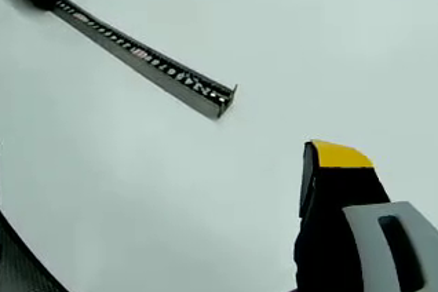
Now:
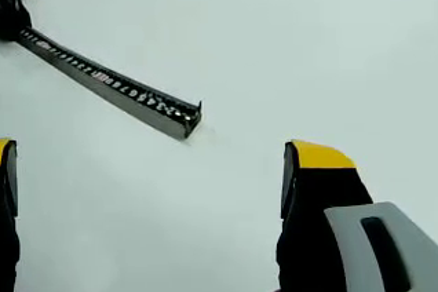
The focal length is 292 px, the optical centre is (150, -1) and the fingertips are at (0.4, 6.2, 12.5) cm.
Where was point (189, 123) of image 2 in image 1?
[223, 104]
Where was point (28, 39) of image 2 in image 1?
[64, 10]
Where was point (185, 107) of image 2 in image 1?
[220, 89]
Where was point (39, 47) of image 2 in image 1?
[75, 19]
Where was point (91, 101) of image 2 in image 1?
[126, 75]
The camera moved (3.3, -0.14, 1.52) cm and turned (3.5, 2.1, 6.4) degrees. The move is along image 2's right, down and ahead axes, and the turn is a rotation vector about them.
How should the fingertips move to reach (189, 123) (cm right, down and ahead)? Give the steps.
In image 1: (223, 104)
Lens distortion: too large to triangulate
Depth by eye ≈ 21.1 cm
Right of the camera ≈ 3.0 cm
Down from the camera ≈ 9.6 cm
From the fingertips = (right, down, depth) − fingertips = (3.0, 9.6, 21.1) − (0.4, 6.2, 12.5) = (2.6, 3.4, 8.6) cm
Between the fingers? no
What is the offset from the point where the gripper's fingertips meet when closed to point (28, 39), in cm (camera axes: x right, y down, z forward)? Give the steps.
In image 1: (64, 10)
Lens distortion: too large to triangulate
Depth by eye ≈ 33.6 cm
Right of the camera ≈ -15.1 cm
Down from the camera ≈ 4.9 cm
From the fingertips = (right, down, depth) − fingertips = (-15.1, 4.9, 33.6) − (0.4, 6.2, 12.5) = (-15.5, -1.3, 21.1) cm
Between the fingers? no
